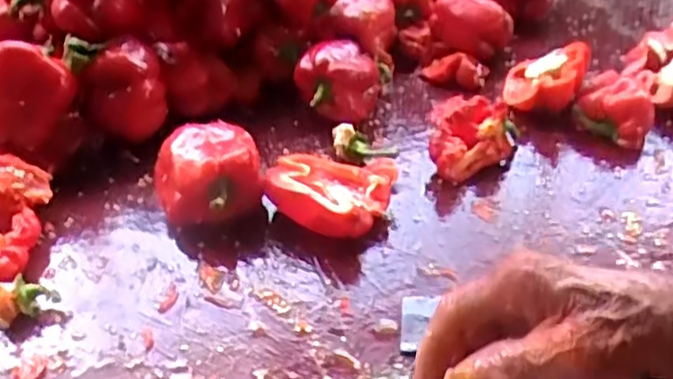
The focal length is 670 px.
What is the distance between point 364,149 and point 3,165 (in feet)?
1.22

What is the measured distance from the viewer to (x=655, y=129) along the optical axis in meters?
0.74

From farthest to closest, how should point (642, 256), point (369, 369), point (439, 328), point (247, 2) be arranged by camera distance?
point (247, 2), point (642, 256), point (369, 369), point (439, 328)

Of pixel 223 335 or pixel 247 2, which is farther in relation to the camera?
pixel 247 2

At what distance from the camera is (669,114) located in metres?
0.75

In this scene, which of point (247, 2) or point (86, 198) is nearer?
point (86, 198)

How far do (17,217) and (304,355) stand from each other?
1.042ft

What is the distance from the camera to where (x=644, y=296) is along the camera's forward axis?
32.0 centimetres

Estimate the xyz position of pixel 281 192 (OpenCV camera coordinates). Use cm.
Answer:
(-5.2, 0.3, 63.9)

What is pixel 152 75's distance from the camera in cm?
76.1

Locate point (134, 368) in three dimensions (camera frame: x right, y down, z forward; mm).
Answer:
(-165, 145, 549)

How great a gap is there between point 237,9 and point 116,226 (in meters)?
0.30

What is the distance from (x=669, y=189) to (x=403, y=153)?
0.889 ft

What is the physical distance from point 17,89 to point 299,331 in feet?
1.27

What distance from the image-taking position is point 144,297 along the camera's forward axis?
604 millimetres

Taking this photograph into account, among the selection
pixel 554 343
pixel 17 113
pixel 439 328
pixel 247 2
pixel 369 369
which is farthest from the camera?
pixel 247 2

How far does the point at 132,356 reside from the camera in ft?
1.83

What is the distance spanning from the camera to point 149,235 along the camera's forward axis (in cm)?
66.7

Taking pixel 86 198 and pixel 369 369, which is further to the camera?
pixel 86 198

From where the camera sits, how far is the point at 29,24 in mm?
840

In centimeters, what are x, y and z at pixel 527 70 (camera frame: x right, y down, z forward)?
(22.0, -13.7, 77.9)

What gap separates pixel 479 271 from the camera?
0.61m

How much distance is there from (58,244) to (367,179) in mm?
314
